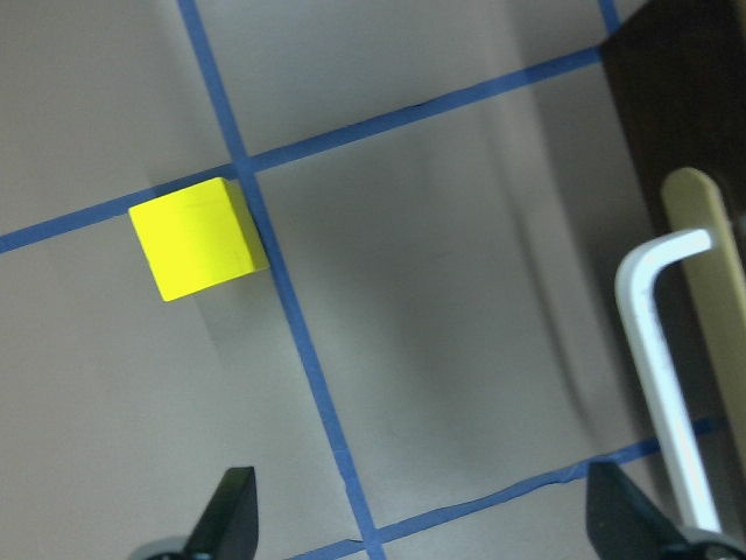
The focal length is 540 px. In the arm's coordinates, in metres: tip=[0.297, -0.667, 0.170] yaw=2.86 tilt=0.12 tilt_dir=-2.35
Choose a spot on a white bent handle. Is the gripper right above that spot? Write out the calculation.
White bent handle: pixel (641, 267)
Going straight down, the gripper lands at: (383, 374)
Offset right in the picture ≈ 0.080 m
Offset up in the picture ≈ 0.059 m
Picture right, in the arm's axes = (cos(yaw), sin(yaw)) = (cos(2.86), sin(2.86)) = (-0.961, 0.278)
Picture up, in the arm's axes = (-sin(yaw), cos(yaw)) = (-0.278, -0.961)
Move = offset right × picture right + offset up × picture up = 0.080 × (-0.961, 0.278) + 0.059 × (-0.278, -0.961) = (-0.093, -0.034) m
New position = tip + move = (0.297, -0.667) + (-0.093, -0.034) = (0.204, -0.701) m
Length of the move = √((-0.093)² + (-0.034)²) = 0.099 m
Lined up (within 0.02 m)? 0.099 ≥ 0.02, so no
